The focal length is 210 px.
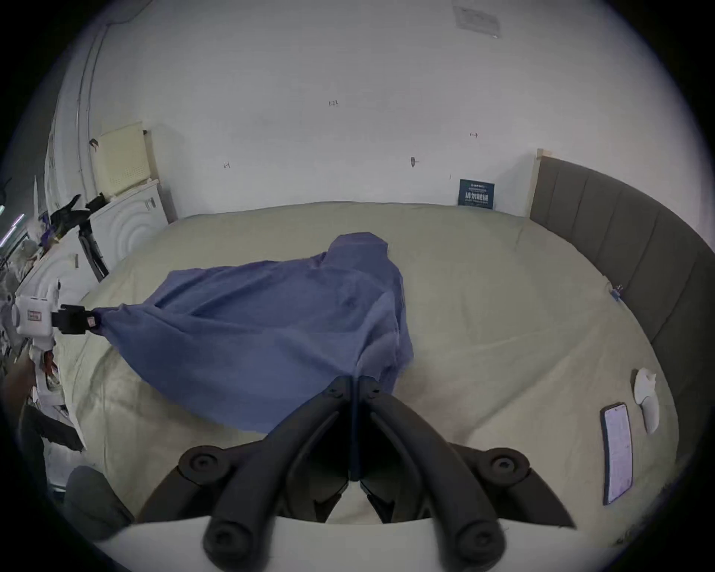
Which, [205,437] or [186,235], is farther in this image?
[186,235]

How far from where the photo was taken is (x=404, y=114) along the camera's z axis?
0.68 meters

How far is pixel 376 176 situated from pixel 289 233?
50.2cm

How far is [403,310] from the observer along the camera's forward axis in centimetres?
32.6

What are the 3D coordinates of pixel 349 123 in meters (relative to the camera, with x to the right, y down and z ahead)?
(-0.035, -0.702, 0.735)

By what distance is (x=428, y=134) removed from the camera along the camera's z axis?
71.3 centimetres

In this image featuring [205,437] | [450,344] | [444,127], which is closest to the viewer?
[205,437]

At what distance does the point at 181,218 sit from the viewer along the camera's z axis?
3.772ft

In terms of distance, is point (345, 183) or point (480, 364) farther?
point (345, 183)

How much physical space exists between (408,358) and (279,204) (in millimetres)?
1032

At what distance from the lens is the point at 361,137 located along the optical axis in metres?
0.77

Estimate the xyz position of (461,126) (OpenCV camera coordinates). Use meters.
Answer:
(0.441, -0.679, 0.657)

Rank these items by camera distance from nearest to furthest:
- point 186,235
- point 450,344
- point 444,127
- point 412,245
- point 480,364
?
point 480,364
point 450,344
point 412,245
point 444,127
point 186,235

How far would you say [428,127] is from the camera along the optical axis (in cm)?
69.4

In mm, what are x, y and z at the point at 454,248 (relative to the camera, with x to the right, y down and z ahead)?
(244, -97, 494)

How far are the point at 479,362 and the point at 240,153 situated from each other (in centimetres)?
127.4

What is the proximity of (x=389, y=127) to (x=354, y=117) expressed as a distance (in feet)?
0.52

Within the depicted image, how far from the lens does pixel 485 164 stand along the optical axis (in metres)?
0.73

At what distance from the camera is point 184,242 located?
679 millimetres

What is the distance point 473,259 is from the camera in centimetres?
44.4

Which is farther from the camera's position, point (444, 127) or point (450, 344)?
point (444, 127)

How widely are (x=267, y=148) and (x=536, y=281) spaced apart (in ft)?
3.84

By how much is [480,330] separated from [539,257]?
36.2cm
